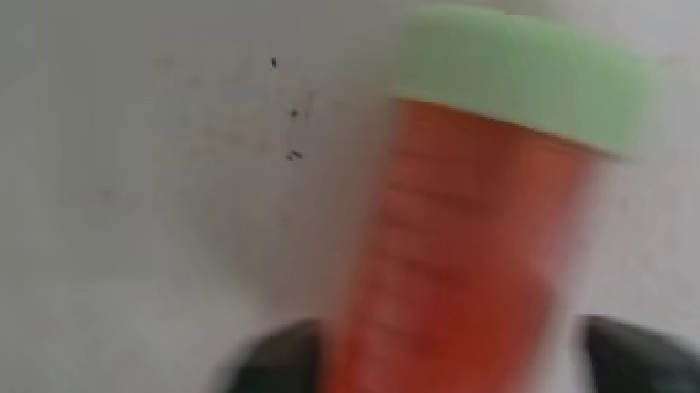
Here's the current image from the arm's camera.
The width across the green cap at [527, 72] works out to 1.3 cm.
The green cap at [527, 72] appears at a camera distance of 8.8 cm.
